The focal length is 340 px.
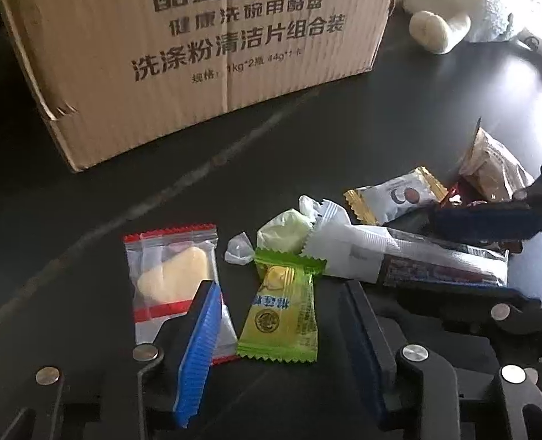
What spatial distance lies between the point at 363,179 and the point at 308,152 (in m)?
0.035

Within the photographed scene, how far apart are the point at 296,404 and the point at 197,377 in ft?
0.194

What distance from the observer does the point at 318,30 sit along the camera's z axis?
0.606 feet

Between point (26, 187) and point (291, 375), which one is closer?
point (291, 375)

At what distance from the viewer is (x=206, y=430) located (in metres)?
0.113

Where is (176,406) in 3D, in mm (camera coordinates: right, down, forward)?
(-20, 40, 63)

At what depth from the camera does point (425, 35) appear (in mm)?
263

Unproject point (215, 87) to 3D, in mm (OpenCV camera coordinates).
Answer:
(-32, -76, 184)

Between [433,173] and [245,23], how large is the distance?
14.1 centimetres

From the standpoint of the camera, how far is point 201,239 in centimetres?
15.2

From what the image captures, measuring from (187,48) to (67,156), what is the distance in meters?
0.088

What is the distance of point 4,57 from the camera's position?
0.183 m

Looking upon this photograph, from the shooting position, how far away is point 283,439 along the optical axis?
0.370 ft

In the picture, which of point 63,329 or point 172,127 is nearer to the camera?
point 63,329

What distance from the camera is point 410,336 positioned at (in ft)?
0.449

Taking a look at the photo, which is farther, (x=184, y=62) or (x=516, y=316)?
(x=184, y=62)

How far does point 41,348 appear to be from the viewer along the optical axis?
0.124 meters
